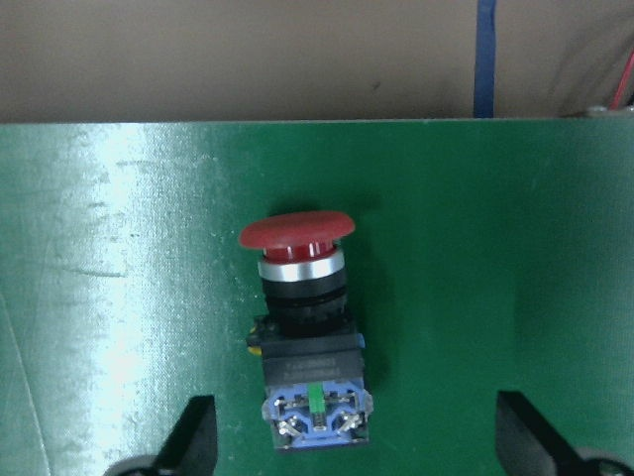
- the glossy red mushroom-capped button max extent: 4 cm
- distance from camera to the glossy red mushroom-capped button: 15 cm
